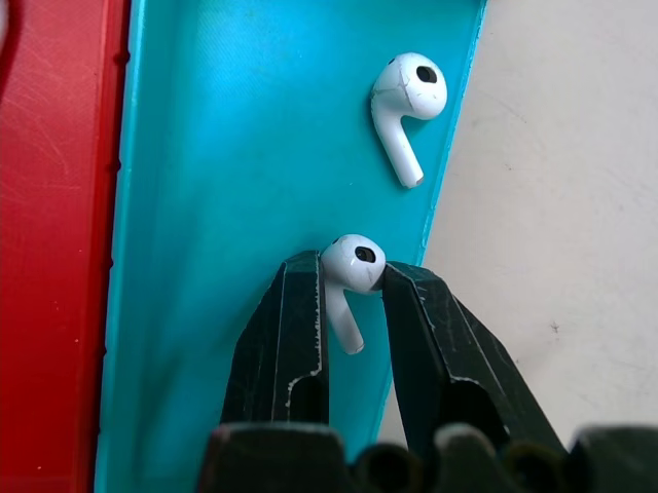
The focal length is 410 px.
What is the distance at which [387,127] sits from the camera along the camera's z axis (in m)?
0.110

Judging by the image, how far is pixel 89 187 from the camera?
76 millimetres

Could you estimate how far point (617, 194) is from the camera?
0.156 meters

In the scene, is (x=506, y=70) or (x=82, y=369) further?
(x=506, y=70)

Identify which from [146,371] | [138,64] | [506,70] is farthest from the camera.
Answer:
[506,70]

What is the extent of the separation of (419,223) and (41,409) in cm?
10.2

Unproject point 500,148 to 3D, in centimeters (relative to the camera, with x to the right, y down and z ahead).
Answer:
(6.1, -3.4, 14.0)

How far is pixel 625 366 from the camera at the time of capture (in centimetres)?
16.6

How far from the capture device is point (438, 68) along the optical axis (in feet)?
0.353

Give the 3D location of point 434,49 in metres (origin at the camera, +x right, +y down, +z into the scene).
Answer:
(0.031, -0.056, 0.114)

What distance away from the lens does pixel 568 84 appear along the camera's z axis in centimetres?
14.5

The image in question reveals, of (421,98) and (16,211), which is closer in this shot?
(16,211)

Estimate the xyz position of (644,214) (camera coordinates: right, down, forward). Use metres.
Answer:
(0.128, -0.013, 0.160)

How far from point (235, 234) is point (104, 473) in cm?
5.8

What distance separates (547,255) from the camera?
0.150 meters

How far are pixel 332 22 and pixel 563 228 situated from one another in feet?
0.367

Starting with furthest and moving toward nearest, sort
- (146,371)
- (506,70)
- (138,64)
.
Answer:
(506,70) > (146,371) > (138,64)

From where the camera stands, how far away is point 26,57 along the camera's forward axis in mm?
71

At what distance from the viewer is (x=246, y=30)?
3.84 inches

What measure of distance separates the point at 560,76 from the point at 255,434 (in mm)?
157

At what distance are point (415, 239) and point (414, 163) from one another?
23mm

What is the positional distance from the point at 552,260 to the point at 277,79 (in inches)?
4.66
